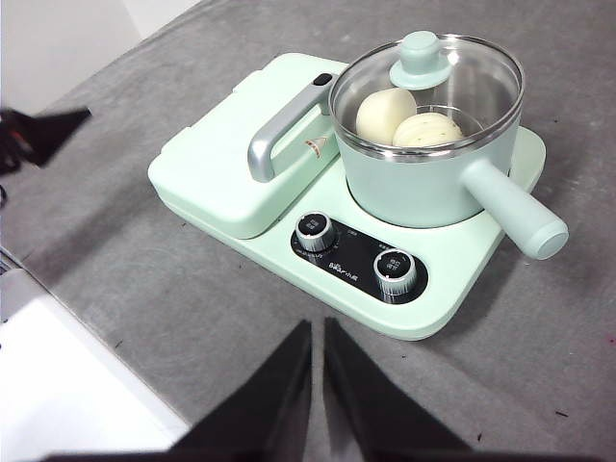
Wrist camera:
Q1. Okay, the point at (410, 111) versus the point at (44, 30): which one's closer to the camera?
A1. The point at (410, 111).

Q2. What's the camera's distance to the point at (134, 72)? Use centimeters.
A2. 82.1 centimetres.

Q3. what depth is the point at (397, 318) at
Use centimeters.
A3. 33.6 centimetres.

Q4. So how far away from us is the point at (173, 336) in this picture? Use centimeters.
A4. 43.5 centimetres.

